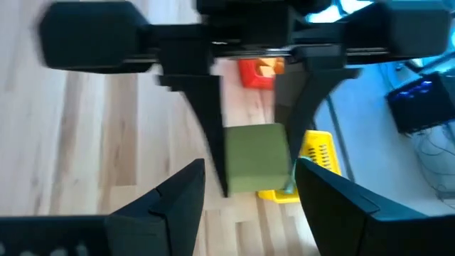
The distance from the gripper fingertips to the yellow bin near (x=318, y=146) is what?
about 0.36 m
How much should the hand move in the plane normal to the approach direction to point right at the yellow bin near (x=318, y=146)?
right: 0.15 m / down: 0.13 m
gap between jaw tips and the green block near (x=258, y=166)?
about 0.02 m
